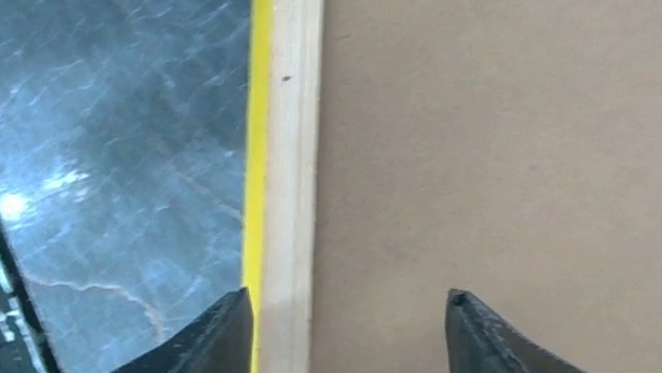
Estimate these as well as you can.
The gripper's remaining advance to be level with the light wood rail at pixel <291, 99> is 6 cm.
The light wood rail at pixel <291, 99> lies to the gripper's left.
